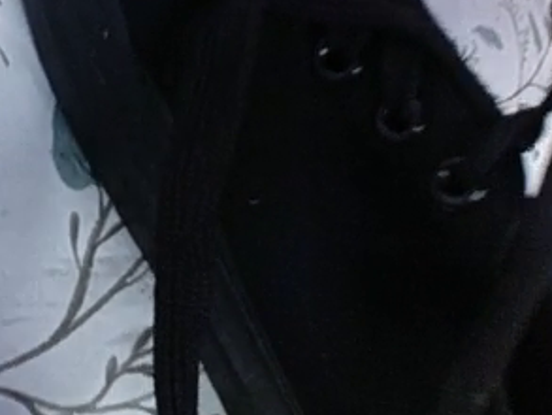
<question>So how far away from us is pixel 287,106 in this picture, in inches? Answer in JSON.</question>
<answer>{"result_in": 4.6}</answer>
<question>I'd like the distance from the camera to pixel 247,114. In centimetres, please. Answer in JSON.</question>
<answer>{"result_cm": 11.3}</answer>
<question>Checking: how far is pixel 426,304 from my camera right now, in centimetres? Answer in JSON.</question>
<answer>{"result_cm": 11.4}</answer>
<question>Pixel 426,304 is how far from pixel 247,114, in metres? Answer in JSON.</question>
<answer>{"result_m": 0.047}</answer>
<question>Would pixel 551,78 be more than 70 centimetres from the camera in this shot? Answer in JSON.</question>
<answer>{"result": false}</answer>
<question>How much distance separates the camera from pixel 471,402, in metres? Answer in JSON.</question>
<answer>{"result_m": 0.104}</answer>
